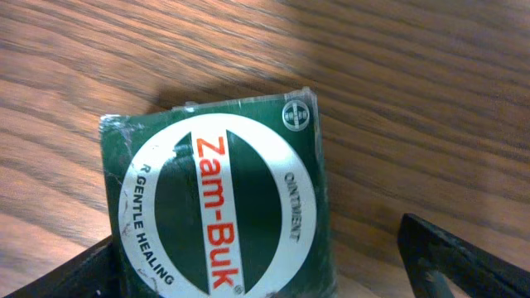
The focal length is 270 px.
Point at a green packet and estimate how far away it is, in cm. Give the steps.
Location: (214, 165)
Edge pixels: (109, 214), (325, 192)
Size in the image = √((325 - 109)² + (214 - 192)²) = 217 px
Physical size ≈ 5.9 cm
Distance = focal length × physical size / size in the image = 270 × 5.9 / 217 = 7.3 cm
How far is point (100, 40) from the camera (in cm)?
10.2
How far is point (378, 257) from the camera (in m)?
0.098
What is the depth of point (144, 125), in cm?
7.2
